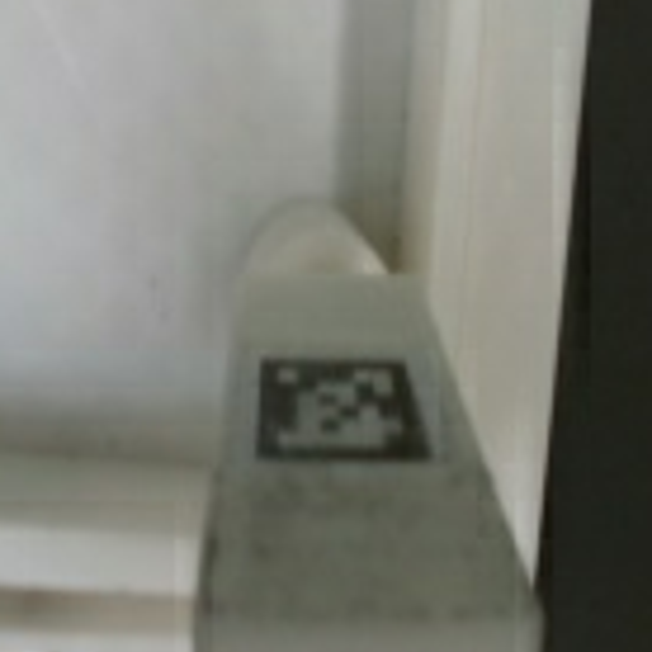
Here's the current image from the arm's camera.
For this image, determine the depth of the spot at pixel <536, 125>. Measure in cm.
Approx. 14 centimetres.
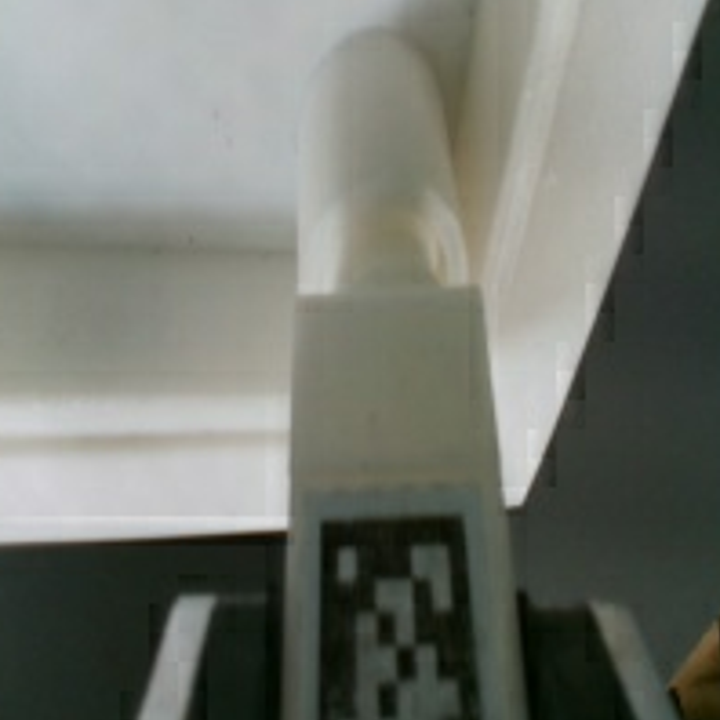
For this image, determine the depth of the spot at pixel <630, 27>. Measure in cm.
Approx. 9 centimetres.
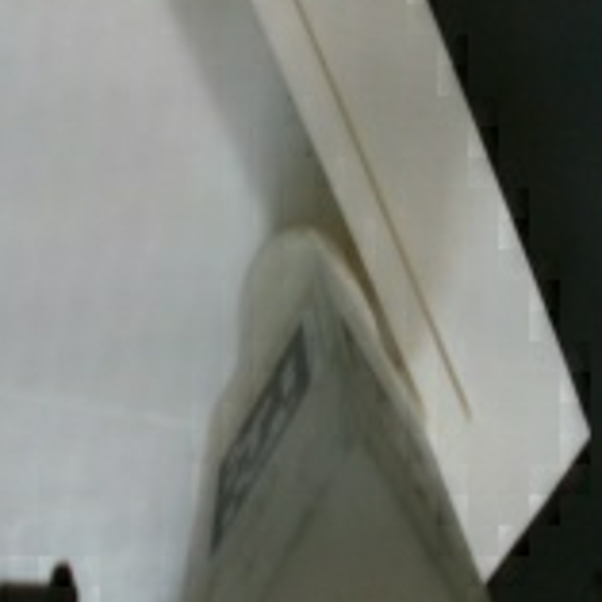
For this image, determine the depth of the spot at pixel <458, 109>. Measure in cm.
Approx. 12 centimetres.
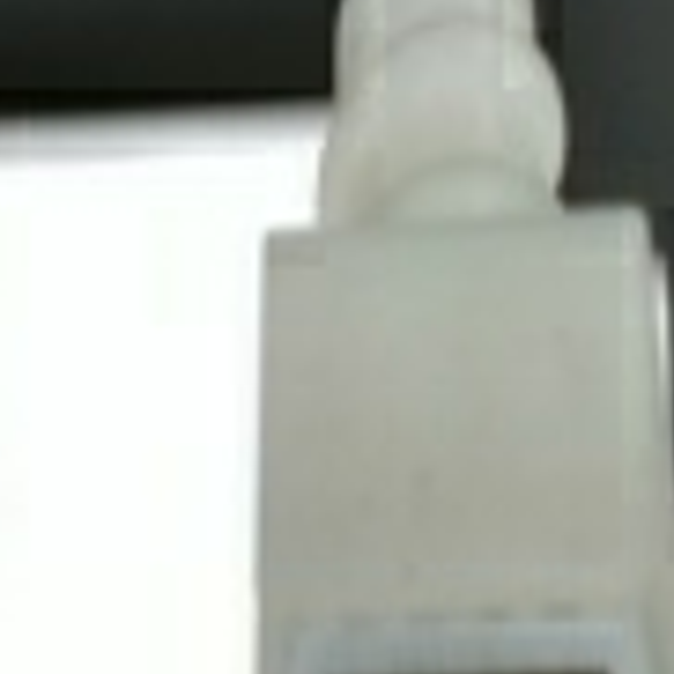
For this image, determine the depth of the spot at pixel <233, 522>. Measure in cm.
Approx. 21 centimetres.
